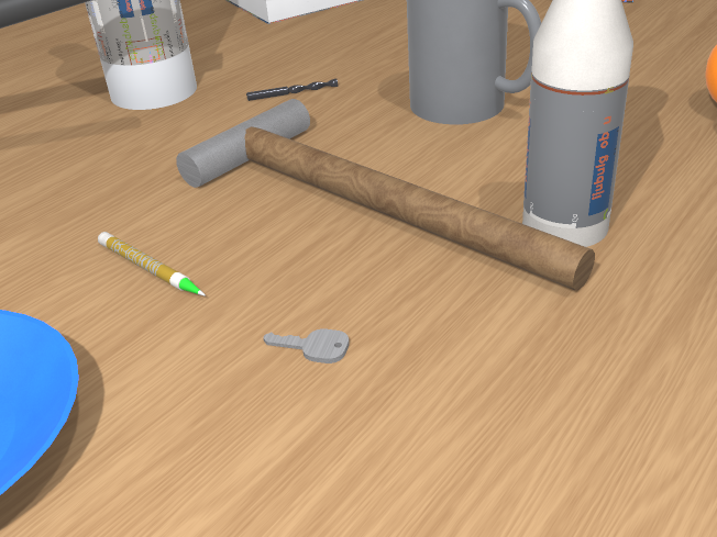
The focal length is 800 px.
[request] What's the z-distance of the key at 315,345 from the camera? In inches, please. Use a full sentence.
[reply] The camera's distance to the key at 315,345 comes out to 17 inches.
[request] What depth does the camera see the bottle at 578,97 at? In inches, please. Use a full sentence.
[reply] The picture puts the bottle at 578,97 at a depth of 17 inches.
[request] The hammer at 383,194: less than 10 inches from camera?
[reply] no
